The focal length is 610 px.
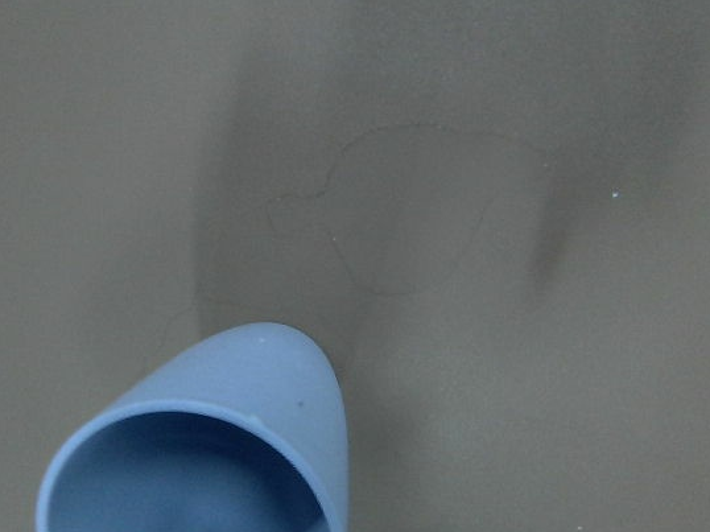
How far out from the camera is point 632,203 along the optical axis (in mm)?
233

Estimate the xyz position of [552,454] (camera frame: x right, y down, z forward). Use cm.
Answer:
(8.2, 7.9, 25.7)

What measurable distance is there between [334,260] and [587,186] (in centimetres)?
10.1

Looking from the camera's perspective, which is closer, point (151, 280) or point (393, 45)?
point (393, 45)

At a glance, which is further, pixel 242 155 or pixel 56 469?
pixel 242 155

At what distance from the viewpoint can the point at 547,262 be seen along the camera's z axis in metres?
0.240

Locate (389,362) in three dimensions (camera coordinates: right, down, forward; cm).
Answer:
(1.4, 4.0, 25.3)

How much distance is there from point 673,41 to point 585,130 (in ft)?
0.138

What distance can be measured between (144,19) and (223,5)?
0.031 m

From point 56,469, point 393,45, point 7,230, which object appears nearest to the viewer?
point 56,469

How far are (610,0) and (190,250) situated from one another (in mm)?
183

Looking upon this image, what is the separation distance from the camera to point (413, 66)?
0.227 m

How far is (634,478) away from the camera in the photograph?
0.844 ft

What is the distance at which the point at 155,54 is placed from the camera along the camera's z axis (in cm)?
23.1

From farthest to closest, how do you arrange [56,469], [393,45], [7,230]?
[7,230], [393,45], [56,469]

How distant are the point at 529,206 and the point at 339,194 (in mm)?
73

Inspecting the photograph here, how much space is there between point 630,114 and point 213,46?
0.158 metres

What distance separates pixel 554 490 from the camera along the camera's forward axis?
0.260 m

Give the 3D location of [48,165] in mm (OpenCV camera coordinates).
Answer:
(-124, -41, 242)

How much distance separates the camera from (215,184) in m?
0.240

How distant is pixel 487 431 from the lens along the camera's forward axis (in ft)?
0.842

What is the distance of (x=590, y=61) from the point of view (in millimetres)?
223
